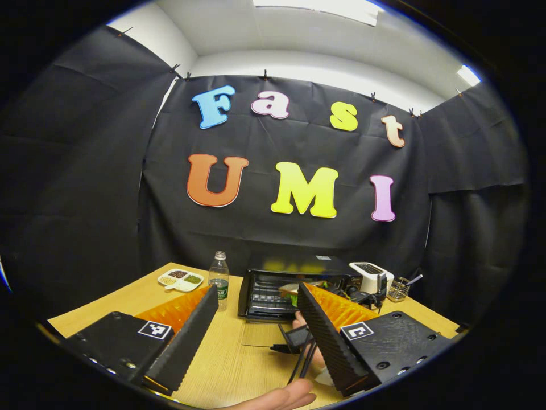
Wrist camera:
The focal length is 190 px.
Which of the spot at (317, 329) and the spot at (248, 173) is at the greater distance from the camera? The farther one is the spot at (248, 173).
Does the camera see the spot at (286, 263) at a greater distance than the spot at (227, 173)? nope
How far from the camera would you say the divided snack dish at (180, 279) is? It's roughly 56.5 cm from the lens.
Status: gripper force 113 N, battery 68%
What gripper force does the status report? 113 N.
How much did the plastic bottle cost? I can't tell the bottle's price from the photo.
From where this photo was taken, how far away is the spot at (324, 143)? Maybe 92.3 cm.
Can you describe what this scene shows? A gripper with two jaws reaches over a wooden table that holds a bottle, a white dish and a black oven-like appliance. Part of a person's hand is visible near the bottom. Behind the table, large colourful letters hang on black fabric.
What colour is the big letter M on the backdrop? Yellow.
